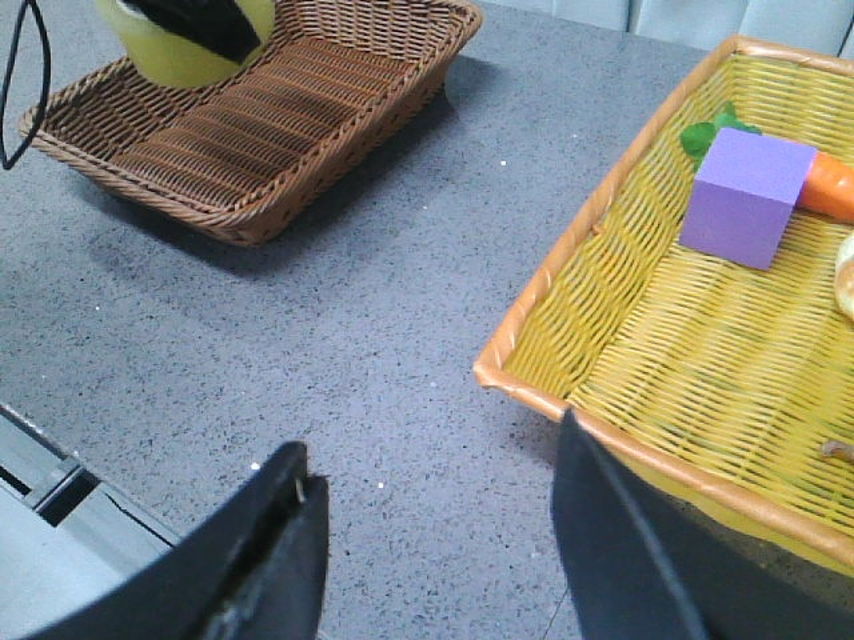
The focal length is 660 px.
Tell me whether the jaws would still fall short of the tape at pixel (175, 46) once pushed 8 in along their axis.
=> yes
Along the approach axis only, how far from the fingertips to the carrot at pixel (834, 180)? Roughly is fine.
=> 14 in
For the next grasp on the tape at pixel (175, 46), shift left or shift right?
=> left
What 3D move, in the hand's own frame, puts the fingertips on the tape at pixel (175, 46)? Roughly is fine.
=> 7 in to the left, then 3 in up, then 14 in forward
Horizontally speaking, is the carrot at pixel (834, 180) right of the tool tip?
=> yes
